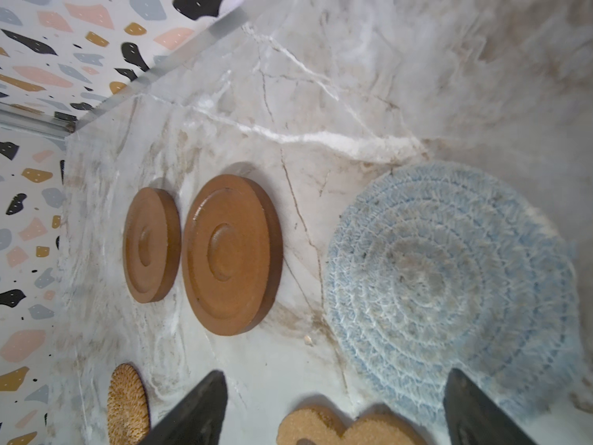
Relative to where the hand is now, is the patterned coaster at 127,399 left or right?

left

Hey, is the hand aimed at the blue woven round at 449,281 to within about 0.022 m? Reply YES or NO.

NO

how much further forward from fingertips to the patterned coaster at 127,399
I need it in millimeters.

approx. 115 mm

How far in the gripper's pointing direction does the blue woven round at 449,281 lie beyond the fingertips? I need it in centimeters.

approx. 2.7 cm

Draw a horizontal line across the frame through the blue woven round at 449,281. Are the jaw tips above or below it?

below

